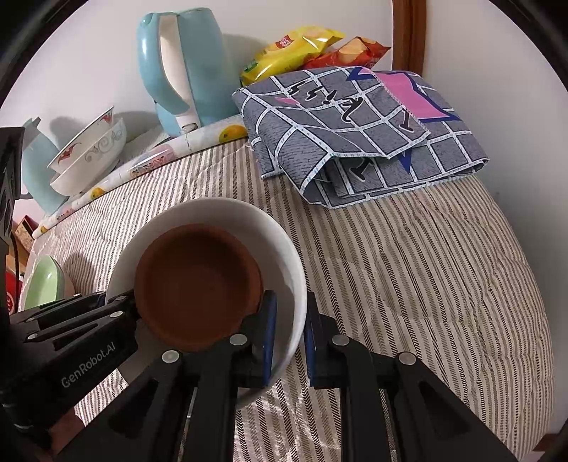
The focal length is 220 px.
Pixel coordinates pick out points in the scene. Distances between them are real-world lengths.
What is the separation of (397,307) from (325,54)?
0.326 metres

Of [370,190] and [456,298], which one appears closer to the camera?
[456,298]

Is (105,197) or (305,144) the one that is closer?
(305,144)

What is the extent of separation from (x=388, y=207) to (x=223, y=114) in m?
0.251

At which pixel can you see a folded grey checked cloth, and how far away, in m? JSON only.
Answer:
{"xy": [355, 135], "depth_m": 0.181}

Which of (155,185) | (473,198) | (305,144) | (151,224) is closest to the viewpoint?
(151,224)

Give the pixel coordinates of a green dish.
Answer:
(44,284)

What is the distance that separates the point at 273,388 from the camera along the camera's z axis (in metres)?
0.117

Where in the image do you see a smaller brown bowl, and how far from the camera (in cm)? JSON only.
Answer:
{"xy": [195, 284], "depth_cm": 12.2}

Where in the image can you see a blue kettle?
(181,64)

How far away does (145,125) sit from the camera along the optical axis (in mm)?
353

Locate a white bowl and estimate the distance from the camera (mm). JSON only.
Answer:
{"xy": [284, 249], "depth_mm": 109}

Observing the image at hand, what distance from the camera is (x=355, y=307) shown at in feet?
0.459

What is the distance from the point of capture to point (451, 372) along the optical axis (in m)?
0.102

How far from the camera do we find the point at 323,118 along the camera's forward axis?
186 mm

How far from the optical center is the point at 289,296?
0.108 m

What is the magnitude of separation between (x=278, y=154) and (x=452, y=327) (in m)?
0.190

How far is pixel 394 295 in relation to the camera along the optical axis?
0.460 feet

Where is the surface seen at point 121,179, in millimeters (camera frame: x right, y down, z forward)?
(-247, -92, 245)

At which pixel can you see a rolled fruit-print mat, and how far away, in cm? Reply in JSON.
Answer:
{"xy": [160, 156], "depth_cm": 24.0}

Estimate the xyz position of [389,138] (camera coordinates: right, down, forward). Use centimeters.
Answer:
(10.0, -10.3, 18.4)

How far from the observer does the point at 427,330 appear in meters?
0.123

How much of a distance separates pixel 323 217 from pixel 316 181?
0.032m
